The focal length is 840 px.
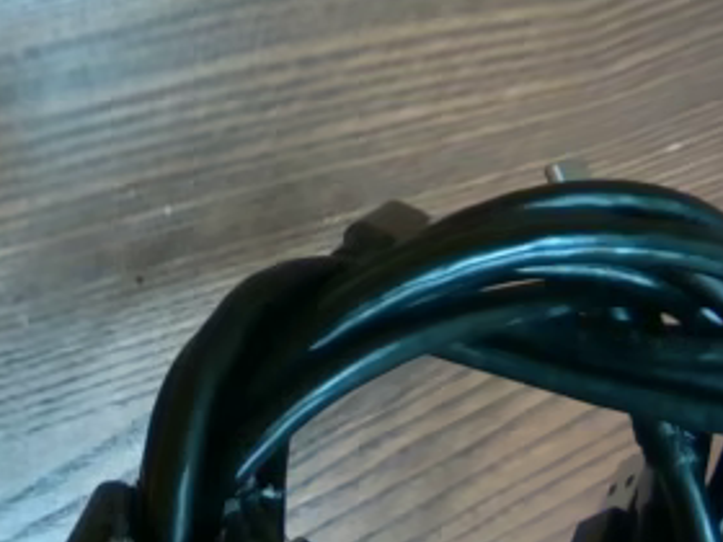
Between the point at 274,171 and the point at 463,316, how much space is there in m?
0.109

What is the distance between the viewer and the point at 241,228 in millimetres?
208

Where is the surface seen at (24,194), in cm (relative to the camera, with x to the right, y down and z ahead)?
(-7.6, -1.7, 18.0)

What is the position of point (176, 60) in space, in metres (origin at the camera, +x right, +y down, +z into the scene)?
(-0.043, -0.049, 0.191)

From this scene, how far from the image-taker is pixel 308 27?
0.205 meters

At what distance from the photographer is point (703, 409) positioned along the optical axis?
12.3 cm

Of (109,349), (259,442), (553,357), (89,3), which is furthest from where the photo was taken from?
(109,349)

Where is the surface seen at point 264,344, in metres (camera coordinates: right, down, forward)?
(-0.012, 0.009, 0.105)

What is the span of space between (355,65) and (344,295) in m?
0.121

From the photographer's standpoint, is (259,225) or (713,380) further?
(259,225)

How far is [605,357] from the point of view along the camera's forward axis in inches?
4.75

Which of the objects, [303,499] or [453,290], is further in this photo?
[303,499]

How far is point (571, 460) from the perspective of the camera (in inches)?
11.08

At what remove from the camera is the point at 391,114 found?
0.222 meters

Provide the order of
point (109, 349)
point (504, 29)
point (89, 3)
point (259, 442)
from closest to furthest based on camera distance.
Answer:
point (259, 442), point (89, 3), point (109, 349), point (504, 29)

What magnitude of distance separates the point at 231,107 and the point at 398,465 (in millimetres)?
115

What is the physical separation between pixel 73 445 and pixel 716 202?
0.209m

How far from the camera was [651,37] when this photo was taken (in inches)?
10.16

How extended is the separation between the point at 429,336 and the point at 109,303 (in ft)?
0.362

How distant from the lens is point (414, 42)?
220 millimetres

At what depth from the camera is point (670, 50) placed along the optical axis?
26.2cm

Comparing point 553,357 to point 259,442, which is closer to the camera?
point 259,442
